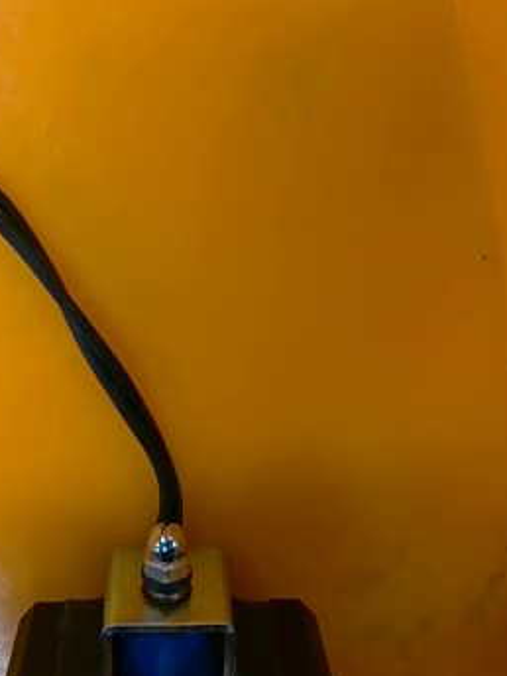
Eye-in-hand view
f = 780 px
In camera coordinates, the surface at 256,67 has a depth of 0.089 meters.
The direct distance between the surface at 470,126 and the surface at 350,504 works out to 0.053 meters.
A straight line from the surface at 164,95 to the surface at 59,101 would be 0.012 meters long.
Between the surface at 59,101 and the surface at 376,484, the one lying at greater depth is the surface at 376,484.
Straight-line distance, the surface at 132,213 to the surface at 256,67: 0.023 meters.
